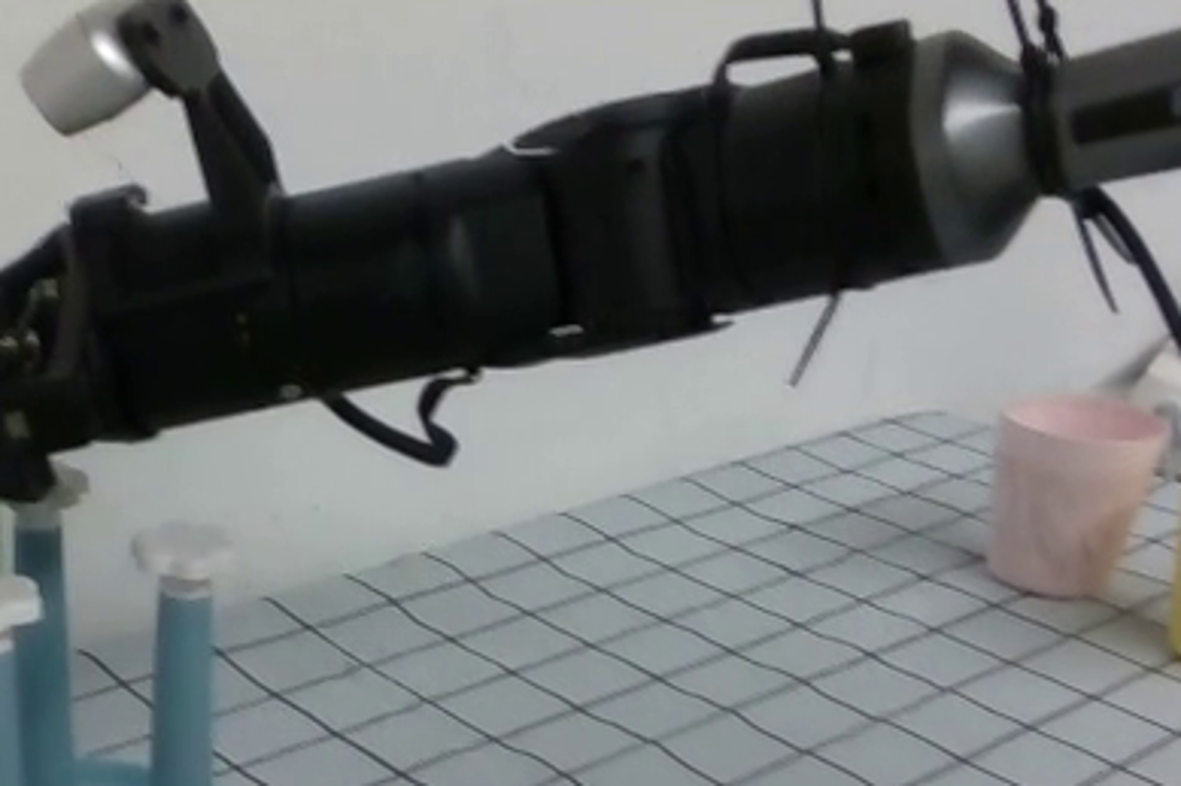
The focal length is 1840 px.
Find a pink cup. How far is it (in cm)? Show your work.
Pixel: (1073, 493)
Edges: (997, 468), (1138, 515)
Apparent span = √((1138 - 997)² + (515 - 468)²) = 149 px
Real span ≈ 7.4 cm
Depth = focal length · real span / apparent span = 1840 · 7.4 / 149 = 91.4 cm
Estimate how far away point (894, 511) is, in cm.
110.1
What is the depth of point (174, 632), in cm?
57.6
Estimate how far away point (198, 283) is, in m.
0.484
